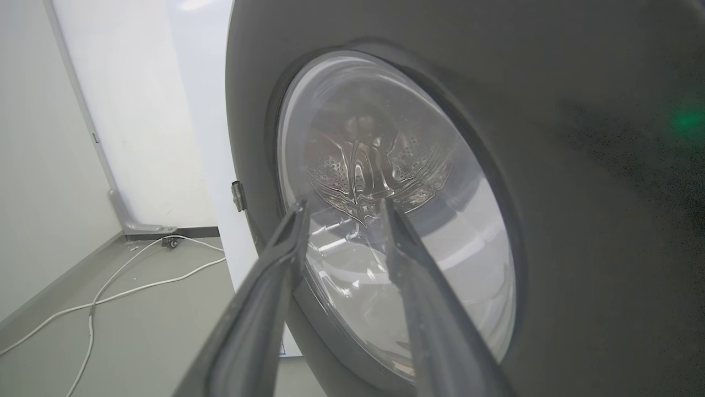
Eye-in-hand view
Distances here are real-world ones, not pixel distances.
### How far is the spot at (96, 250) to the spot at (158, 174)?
0.363 m

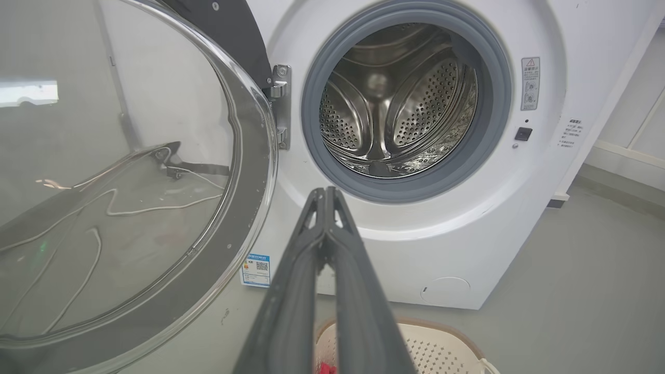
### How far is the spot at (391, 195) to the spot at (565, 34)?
0.356 m

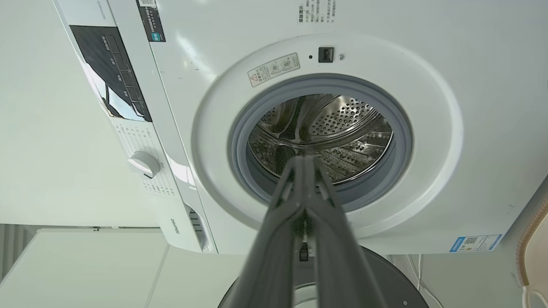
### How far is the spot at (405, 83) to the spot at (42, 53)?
1.303 m

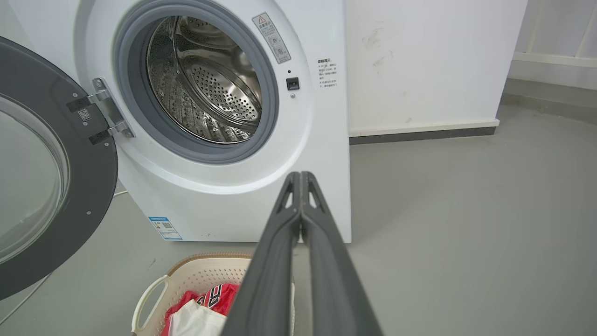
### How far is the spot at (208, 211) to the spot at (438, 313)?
0.620 m

